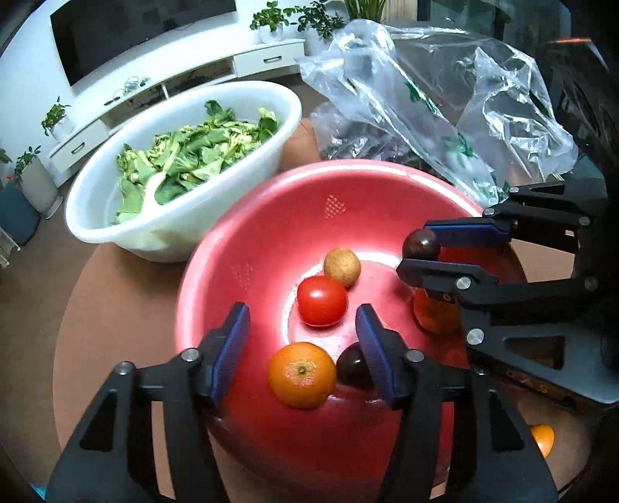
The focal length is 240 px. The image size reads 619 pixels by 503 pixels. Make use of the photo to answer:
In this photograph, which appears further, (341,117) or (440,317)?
(341,117)

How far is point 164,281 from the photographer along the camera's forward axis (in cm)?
18.1

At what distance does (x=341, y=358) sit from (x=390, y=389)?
0.061 meters

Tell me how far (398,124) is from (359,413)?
197 millimetres

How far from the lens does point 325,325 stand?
139mm

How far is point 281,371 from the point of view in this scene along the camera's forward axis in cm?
11.0

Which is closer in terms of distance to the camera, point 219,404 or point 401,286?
point 219,404

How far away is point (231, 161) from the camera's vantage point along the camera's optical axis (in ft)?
0.565

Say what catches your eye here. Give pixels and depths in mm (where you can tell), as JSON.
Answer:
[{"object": "round red plastic basin", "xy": [248, 247], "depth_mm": 141}, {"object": "small tan round fruit", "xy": [342, 267], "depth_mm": 149}, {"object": "orange fruit", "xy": [544, 438]}, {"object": "brown table", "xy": [116, 317], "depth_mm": 162}]

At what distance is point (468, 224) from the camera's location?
0.367 ft

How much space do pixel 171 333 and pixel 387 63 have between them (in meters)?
0.263

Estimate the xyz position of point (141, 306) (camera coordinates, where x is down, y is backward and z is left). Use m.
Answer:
(0.050, -0.168, 0.139)

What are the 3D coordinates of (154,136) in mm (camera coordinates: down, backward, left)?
(-138, -229, 181)

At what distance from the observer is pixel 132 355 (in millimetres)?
143

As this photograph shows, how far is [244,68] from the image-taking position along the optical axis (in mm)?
1247

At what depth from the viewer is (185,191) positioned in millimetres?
163

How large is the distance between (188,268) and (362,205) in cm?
12.1

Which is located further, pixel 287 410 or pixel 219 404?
pixel 287 410
